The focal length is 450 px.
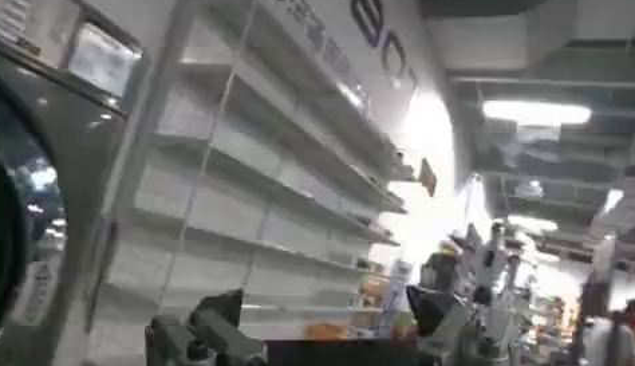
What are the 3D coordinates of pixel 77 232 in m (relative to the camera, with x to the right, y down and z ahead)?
(-0.400, 0.083, 0.725)

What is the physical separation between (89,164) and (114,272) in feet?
3.94

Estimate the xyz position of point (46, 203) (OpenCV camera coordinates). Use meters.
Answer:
(-0.421, 0.031, 0.675)

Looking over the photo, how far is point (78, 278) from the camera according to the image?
740 millimetres

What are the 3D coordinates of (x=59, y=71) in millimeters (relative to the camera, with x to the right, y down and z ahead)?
(-386, -166, 656)

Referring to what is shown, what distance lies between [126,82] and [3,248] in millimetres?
327

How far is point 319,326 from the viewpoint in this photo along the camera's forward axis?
3.58 meters

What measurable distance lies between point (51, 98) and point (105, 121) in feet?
0.32

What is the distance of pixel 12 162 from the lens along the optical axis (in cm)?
62.6

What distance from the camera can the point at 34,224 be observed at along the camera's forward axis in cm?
66.2

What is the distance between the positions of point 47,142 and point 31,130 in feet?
0.10

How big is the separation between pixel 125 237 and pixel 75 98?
1.24 metres

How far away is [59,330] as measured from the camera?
719 millimetres

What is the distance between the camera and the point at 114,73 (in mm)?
740

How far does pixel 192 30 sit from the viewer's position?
1.87 metres

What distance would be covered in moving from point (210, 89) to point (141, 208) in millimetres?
587

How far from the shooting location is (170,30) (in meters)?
1.90

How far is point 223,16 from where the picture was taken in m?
1.92
